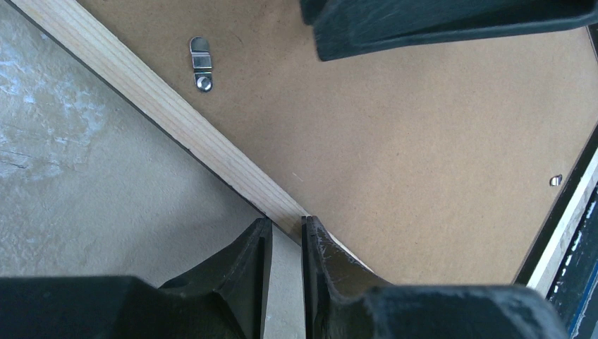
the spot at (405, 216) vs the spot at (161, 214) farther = the spot at (405, 216)
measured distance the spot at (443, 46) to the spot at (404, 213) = 11.7 cm
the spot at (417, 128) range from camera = 20.3 cm
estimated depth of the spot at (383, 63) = 18.5 cm
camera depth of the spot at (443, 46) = 20.7 cm
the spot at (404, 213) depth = 20.0 cm
